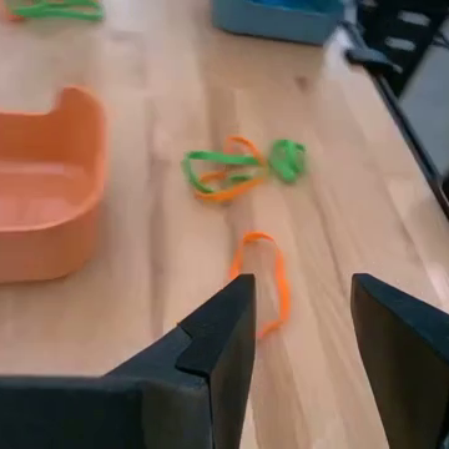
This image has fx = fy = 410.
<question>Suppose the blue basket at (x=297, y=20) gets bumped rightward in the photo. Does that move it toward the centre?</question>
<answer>No</answer>
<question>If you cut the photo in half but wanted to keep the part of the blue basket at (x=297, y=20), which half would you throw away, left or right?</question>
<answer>Left</answer>
